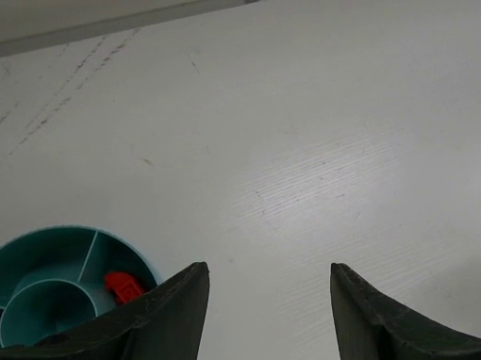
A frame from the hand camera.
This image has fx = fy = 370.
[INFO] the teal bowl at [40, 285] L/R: left
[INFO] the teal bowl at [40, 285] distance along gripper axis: 5 cm
